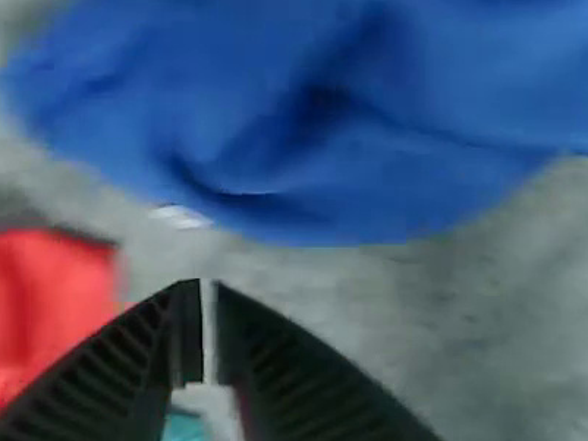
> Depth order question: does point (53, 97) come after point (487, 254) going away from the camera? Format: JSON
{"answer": false}
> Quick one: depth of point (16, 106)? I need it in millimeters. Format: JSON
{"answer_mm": 199}
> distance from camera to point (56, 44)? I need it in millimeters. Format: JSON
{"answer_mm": 193}
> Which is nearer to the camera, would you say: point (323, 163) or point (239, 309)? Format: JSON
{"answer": "point (239, 309)"}
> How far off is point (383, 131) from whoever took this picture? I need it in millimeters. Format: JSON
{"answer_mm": 208}
